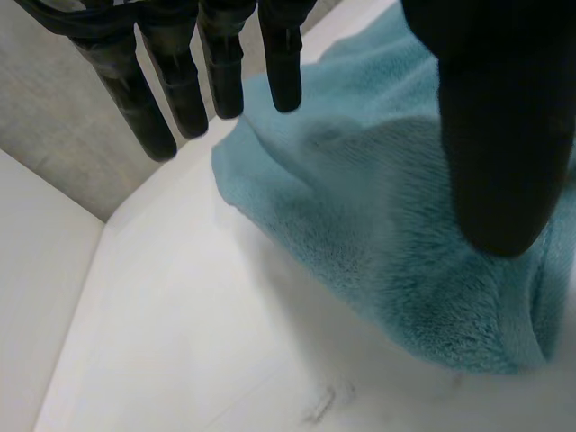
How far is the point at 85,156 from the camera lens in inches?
23.70

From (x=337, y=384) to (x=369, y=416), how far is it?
0.061 ft

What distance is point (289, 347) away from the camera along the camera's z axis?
16.9 centimetres

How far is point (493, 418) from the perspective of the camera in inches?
4.09

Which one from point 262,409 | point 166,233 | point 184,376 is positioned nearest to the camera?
point 262,409

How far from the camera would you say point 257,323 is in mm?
195

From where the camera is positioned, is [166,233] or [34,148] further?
[34,148]

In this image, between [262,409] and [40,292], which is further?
[40,292]

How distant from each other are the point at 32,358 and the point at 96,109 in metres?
0.395

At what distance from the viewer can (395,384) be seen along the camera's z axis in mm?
127

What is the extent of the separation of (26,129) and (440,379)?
26.55 inches

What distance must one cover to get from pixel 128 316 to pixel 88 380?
5.8 cm

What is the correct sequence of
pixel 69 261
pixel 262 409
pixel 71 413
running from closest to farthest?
1. pixel 262 409
2. pixel 71 413
3. pixel 69 261

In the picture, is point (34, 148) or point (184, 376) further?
point (34, 148)

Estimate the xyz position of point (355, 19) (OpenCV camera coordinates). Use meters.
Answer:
(0.094, -0.284, 0.498)

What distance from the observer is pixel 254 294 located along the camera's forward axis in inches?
8.43

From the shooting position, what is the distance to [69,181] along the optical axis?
61.2 cm

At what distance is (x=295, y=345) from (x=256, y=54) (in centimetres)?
55.7

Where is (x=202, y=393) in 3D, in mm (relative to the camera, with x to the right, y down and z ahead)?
(-46, 94, 188)

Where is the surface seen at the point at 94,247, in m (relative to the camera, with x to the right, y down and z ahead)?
(-0.311, 0.045, 0.564)

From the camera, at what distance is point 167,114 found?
23.95 inches

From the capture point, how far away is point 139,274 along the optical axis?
37.1 centimetres

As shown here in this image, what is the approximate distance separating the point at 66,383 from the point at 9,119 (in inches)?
17.67
